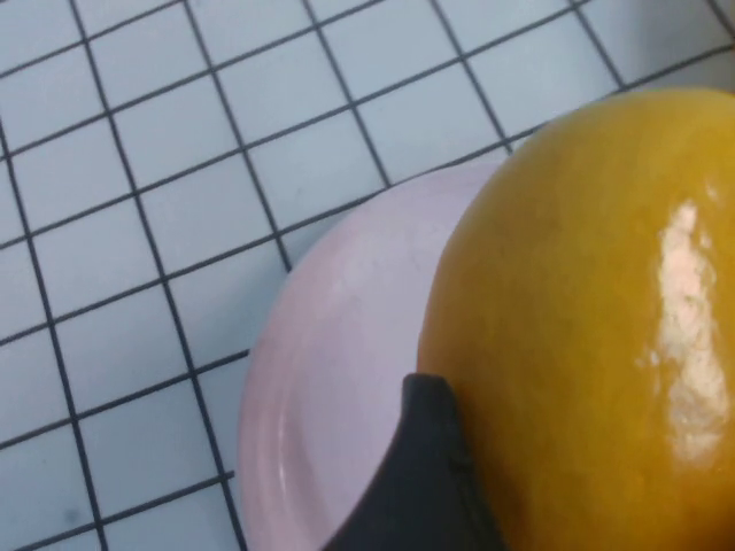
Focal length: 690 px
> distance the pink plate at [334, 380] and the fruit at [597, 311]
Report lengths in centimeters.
19 cm
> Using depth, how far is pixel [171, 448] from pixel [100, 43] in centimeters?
19 cm
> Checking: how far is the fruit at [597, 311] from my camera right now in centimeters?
8 cm
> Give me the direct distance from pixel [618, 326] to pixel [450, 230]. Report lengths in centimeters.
19 cm
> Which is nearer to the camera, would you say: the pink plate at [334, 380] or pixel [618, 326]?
pixel [618, 326]
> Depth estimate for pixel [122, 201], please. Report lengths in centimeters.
30 cm
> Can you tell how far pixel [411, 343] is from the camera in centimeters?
26 cm
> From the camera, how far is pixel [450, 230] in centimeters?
27 cm
